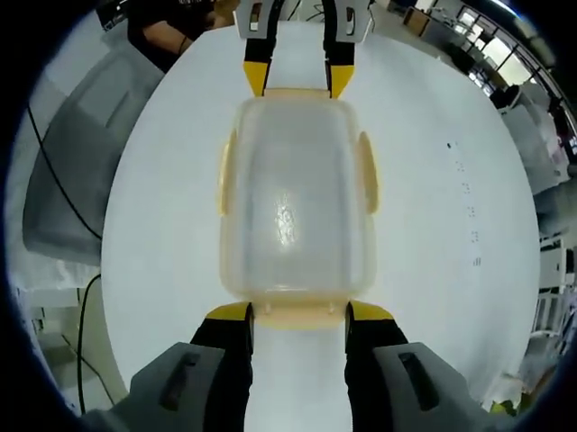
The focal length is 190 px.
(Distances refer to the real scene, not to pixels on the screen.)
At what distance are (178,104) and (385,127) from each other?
340 millimetres

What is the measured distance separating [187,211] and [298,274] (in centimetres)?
14.4

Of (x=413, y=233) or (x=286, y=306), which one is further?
(x=413, y=233)

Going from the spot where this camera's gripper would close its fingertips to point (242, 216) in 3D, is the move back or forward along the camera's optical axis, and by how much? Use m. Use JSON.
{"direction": "forward", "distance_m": 0.066}

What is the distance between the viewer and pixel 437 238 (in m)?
0.20

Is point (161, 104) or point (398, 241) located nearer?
point (398, 241)

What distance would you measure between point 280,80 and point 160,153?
0.728 ft

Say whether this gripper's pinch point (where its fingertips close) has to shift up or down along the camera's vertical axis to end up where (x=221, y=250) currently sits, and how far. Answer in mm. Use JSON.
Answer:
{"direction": "up", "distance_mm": 22}

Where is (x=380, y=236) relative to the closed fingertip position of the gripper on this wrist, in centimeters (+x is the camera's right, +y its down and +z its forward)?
(8.4, -3.6, 7.3)

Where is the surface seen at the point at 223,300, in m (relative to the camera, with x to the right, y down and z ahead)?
(-0.077, 0.085, 0.178)

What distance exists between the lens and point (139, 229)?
0.617 ft

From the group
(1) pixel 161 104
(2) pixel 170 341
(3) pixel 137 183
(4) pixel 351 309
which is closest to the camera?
(4) pixel 351 309

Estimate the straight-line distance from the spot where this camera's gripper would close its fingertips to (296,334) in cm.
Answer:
8.0

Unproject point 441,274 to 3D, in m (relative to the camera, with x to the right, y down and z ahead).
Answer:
(0.194, 0.073, 0.193)

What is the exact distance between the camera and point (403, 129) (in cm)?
24.2

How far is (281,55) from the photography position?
0.28 meters

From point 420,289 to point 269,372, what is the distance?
20.3 centimetres

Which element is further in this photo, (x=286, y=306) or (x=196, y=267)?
(x=196, y=267)

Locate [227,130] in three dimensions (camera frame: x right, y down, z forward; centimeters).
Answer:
(-9.2, -11.9, 22.5)

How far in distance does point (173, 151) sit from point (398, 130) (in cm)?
33.3

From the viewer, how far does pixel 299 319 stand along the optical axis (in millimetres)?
110

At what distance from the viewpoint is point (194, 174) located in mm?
209

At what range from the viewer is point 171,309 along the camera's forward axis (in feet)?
0.56

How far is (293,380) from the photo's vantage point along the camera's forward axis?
15.9cm

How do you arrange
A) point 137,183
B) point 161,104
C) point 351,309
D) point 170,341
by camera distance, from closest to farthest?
point 351,309, point 170,341, point 137,183, point 161,104

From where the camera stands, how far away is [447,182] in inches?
8.88

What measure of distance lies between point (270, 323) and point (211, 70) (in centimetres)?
42.0
